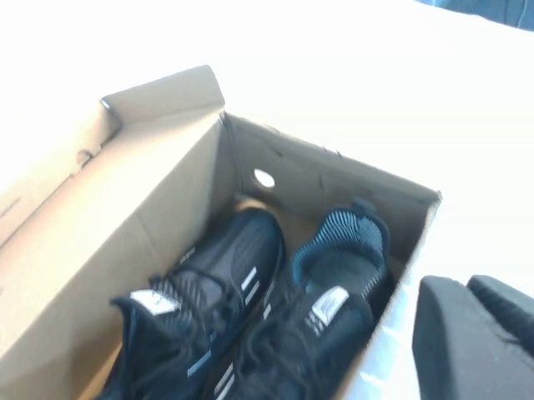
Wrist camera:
> Let me know whether the white label located at (330, 302) exceeds 4.1cm in width. Write 1 for yes and 0 for no.
0
> Of the box and the sneaker located at (297, 354), which sits deeper in the scene?
The box
> Please report the distance between the lens and the shoe located at (182, 321).
38.8cm
> For this image, determine the depth of the white label located at (330, 302).
38.9cm
